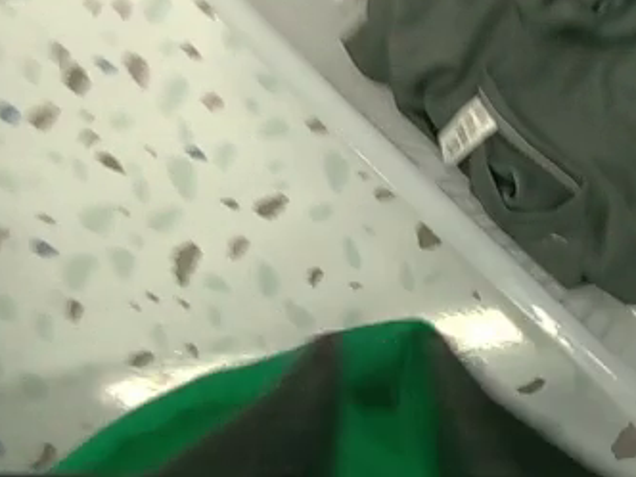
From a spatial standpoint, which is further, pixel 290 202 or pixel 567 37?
pixel 290 202

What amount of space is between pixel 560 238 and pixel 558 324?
0.056 m

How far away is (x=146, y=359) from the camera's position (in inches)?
17.06

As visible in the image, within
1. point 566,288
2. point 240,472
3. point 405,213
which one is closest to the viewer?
point 240,472

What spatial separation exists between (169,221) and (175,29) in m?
0.118

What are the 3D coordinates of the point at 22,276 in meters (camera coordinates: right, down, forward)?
(-0.175, 0.023, 0.464)

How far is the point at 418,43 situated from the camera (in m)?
0.365

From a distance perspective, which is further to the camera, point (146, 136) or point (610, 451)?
point (146, 136)

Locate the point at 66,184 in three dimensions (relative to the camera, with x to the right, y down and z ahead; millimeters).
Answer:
(-150, -32, 467)

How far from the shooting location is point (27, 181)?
475mm

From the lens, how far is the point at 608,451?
0.358m

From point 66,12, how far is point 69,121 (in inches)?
2.84

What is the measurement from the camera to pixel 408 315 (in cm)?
39.8

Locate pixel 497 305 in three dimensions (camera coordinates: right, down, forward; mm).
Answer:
(93, 35, 386)

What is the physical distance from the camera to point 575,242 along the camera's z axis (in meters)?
0.317

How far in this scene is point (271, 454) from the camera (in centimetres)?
8.8

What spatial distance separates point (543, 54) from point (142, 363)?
27.2cm

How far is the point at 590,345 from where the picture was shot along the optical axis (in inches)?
10.64

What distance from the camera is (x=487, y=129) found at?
348mm

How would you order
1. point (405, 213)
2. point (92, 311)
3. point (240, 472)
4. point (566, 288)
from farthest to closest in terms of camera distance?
point (92, 311)
point (405, 213)
point (566, 288)
point (240, 472)

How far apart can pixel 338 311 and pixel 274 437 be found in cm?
31.5

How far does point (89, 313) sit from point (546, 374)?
260 mm

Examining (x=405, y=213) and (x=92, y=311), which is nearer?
(x=405, y=213)
